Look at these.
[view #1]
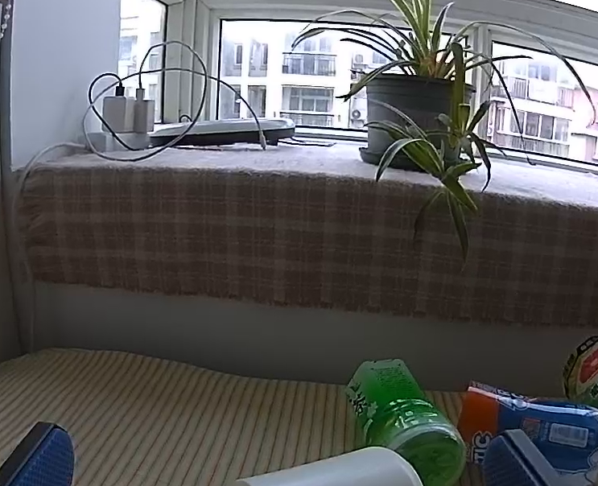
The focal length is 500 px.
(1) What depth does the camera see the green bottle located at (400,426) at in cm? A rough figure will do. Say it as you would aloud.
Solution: Thirty centimetres
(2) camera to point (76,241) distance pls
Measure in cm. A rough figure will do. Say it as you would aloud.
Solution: Forty-nine centimetres
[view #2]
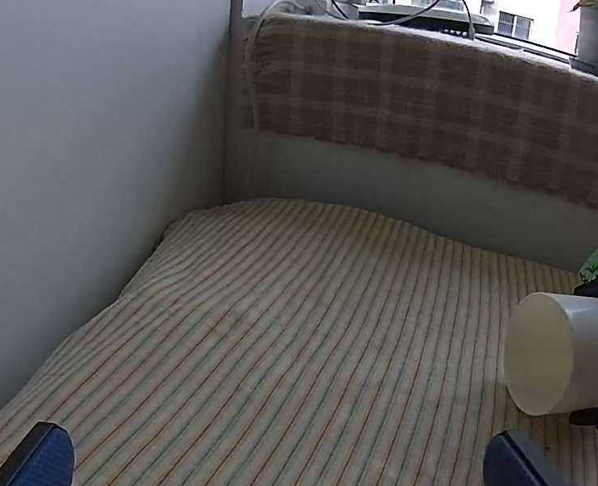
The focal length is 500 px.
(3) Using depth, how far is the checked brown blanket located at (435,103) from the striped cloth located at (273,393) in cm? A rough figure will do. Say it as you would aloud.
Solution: Thirty-four centimetres
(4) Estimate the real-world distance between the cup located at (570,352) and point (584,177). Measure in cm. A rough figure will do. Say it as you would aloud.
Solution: Twenty-nine centimetres
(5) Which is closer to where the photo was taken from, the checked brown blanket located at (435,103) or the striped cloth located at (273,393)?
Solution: The striped cloth
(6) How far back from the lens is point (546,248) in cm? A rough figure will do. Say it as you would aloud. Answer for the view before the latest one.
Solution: Forty-six centimetres
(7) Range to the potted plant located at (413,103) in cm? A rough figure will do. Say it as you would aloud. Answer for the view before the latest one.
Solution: Fifty-six centimetres
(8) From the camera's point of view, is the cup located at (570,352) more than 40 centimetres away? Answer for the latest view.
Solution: Nope
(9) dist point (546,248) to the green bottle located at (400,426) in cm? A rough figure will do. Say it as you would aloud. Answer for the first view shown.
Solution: Twenty-seven centimetres
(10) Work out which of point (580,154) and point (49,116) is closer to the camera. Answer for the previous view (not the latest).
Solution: Point (49,116)
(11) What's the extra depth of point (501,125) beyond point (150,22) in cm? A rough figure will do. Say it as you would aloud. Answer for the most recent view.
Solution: Nine centimetres
